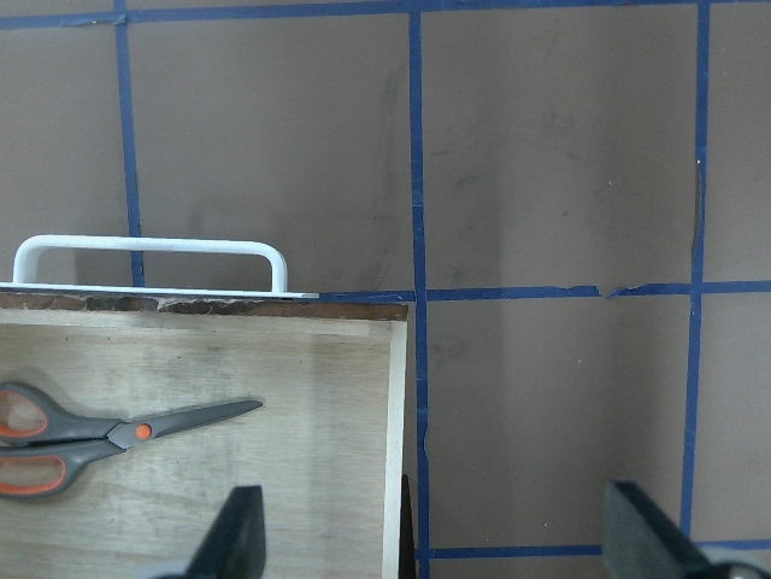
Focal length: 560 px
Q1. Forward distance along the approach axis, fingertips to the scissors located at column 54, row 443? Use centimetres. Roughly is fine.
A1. 20 centimetres

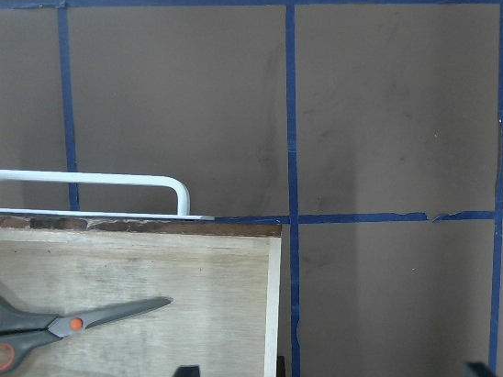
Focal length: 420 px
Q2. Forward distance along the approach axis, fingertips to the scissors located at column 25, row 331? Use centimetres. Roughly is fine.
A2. 18 centimetres

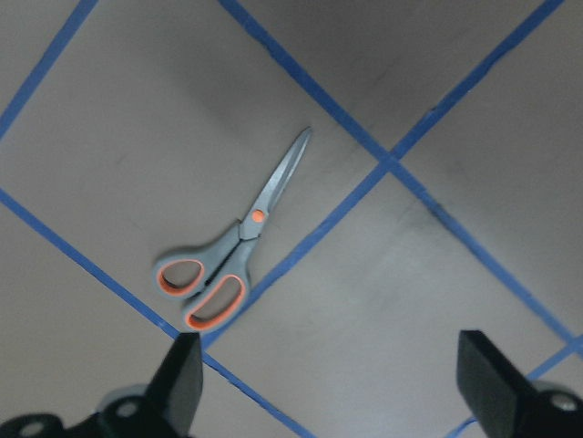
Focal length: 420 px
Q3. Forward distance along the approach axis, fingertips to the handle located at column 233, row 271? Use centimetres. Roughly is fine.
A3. 18 centimetres

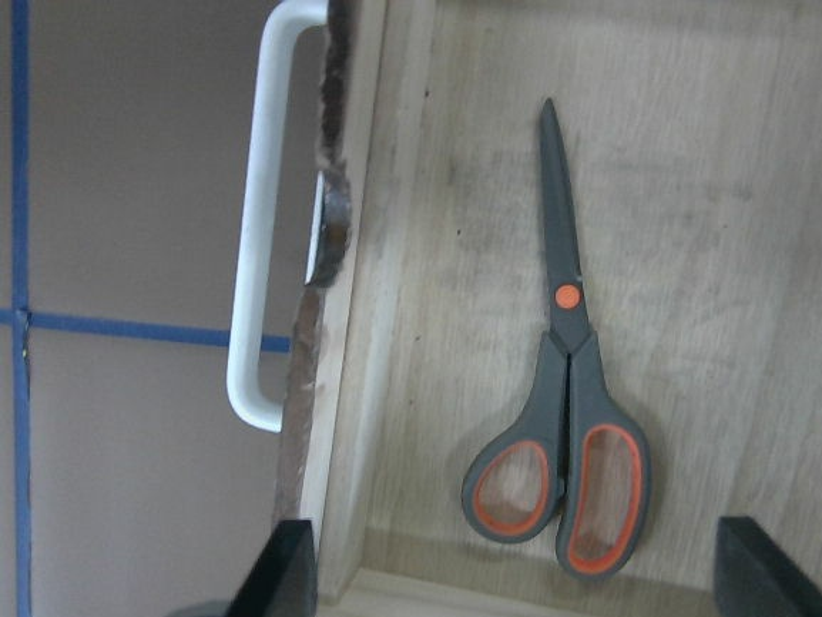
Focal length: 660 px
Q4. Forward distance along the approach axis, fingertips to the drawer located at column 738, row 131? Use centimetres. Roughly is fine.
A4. 11 centimetres

